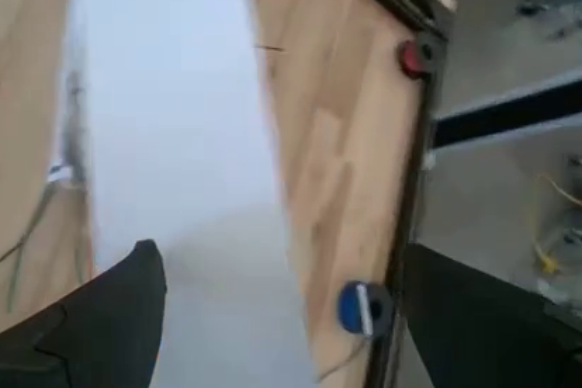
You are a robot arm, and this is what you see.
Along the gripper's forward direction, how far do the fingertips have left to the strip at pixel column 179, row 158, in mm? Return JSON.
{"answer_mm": 23}

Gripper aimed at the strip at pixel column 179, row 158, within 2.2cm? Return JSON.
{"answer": false}

